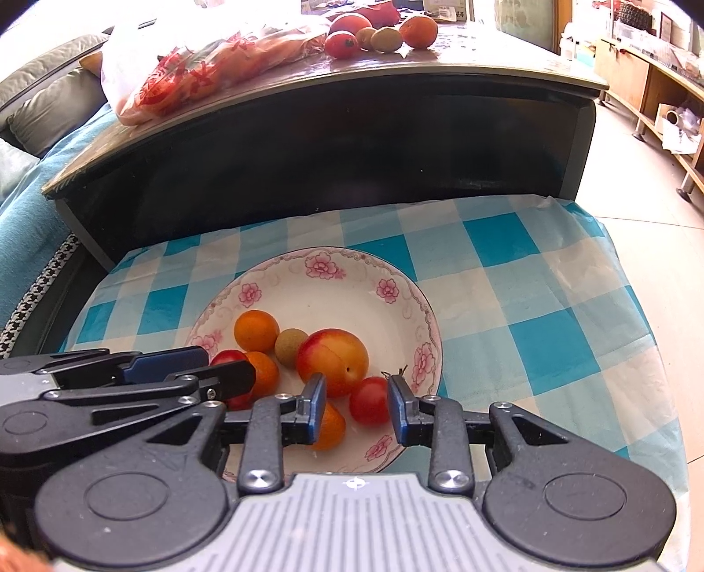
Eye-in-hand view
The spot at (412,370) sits 198 mm from the camera.
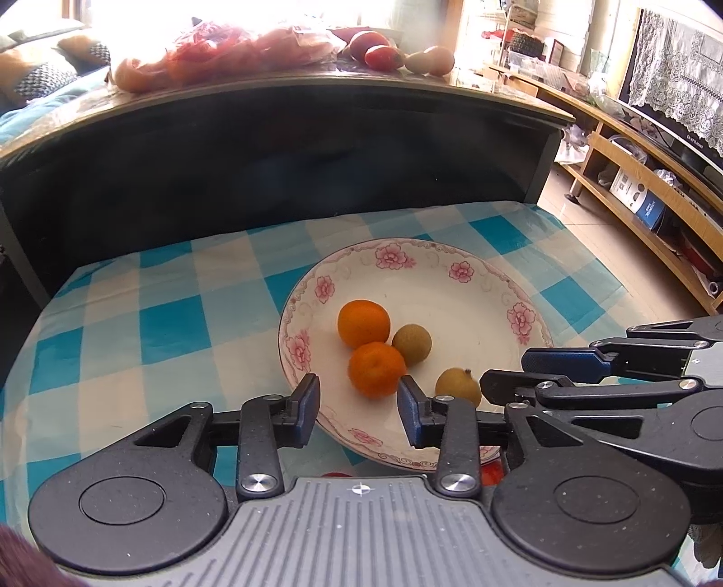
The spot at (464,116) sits 283 mm from the camera.
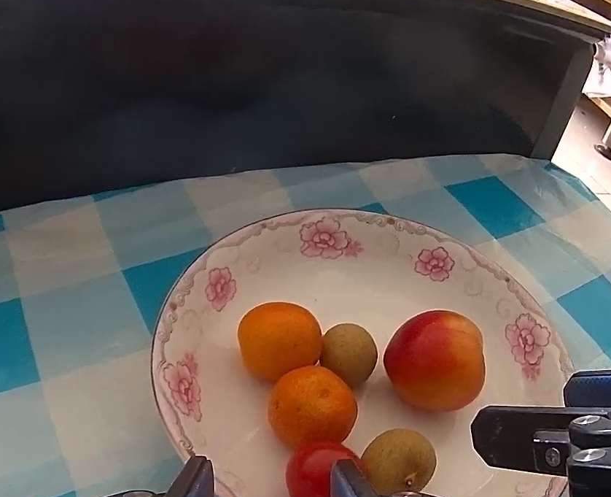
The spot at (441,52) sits 338 mm from the camera.
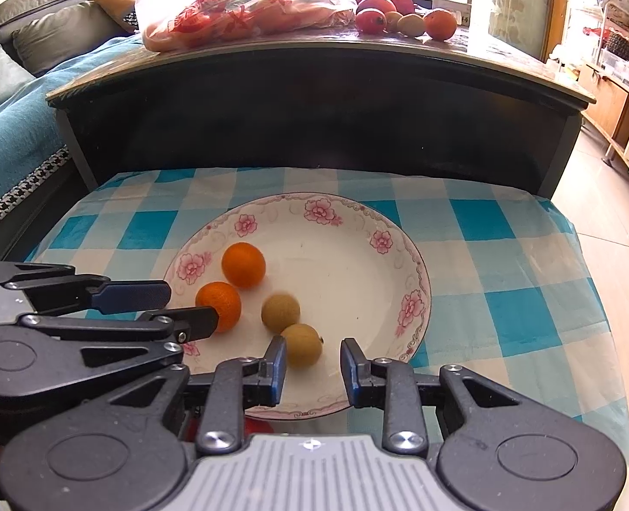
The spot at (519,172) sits 291 mm from the camera.
